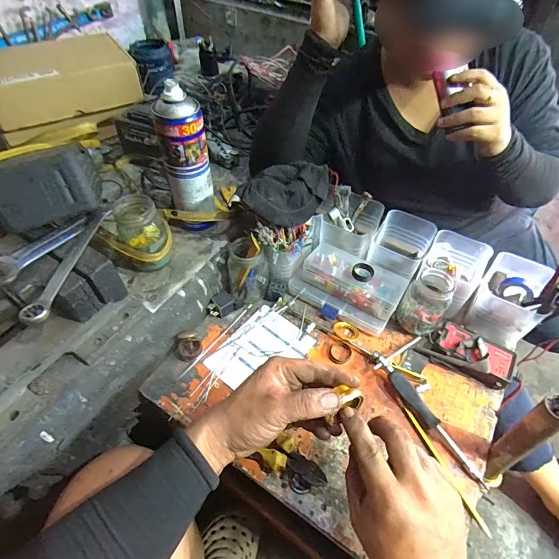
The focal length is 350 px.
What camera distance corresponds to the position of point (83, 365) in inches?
17.14

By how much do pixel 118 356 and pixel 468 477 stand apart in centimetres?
46.6

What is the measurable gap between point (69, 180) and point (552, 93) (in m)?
0.764

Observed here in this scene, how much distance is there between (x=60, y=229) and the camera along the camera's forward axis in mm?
456

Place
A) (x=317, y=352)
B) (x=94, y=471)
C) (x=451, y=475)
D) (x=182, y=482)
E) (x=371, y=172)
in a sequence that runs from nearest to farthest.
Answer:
(x=182, y=482) < (x=94, y=471) < (x=451, y=475) < (x=317, y=352) < (x=371, y=172)

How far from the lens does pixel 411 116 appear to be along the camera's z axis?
25.41 inches

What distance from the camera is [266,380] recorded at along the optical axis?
13.86 inches

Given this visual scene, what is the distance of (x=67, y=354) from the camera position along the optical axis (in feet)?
1.417

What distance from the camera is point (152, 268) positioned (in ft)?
1.742

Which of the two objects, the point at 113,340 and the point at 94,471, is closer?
the point at 94,471

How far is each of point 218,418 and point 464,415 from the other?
0.347 meters

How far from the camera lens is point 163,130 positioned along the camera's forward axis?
458 mm

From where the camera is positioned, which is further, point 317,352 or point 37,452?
point 317,352

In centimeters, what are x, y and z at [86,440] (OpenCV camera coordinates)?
(-24.7, 20.6, 44.6)

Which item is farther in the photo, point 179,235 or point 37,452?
point 179,235

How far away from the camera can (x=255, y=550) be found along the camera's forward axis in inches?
28.98

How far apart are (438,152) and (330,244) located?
10.79 inches

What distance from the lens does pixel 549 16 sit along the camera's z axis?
1484 mm

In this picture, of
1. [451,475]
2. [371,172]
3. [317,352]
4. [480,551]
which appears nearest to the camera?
[451,475]

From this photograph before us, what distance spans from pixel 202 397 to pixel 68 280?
0.232 metres

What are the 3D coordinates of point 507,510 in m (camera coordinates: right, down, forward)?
(0.538, 0.545, 0.824)

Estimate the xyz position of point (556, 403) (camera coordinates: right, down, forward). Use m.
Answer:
(0.279, 0.125, 0.351)

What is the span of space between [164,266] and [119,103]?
0.405 meters
